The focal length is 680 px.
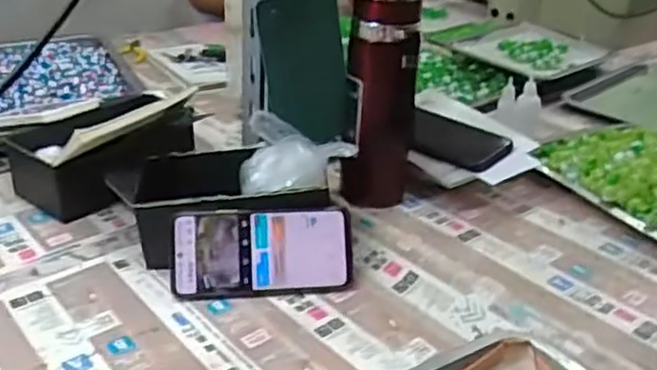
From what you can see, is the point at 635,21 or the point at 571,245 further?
the point at 635,21

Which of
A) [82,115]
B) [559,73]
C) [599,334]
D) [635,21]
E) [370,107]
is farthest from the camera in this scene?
[635,21]

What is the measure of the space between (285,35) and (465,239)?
275mm

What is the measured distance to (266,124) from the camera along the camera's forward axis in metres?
0.712

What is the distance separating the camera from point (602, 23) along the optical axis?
4.184ft

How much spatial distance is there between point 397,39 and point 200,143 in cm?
33.5

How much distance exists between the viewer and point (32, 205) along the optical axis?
745 mm

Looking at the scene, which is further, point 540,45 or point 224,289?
point 540,45

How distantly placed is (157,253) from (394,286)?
8.67 inches

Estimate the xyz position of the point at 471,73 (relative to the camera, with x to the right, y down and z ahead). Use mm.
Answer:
(227, -177, 1072)

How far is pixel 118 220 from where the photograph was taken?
2.393ft

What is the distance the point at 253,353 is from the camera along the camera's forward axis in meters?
0.561

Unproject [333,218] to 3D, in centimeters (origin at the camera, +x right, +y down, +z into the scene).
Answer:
(0.5, 3.1, 63.4)

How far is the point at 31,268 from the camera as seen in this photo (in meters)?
0.653

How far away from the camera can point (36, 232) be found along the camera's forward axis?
70.5 centimetres

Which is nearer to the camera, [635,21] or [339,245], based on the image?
[339,245]

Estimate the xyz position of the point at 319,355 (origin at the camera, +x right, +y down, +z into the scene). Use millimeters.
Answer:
(-7, 139, 557)

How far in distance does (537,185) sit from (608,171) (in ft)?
0.260

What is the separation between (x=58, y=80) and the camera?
94.6 cm

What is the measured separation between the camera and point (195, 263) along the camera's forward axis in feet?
2.022

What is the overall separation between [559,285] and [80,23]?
1.983 m

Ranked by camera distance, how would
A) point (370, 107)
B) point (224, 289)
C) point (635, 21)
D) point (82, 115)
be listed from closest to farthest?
point (224, 289) → point (370, 107) → point (82, 115) → point (635, 21)

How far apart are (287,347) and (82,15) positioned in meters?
1.924
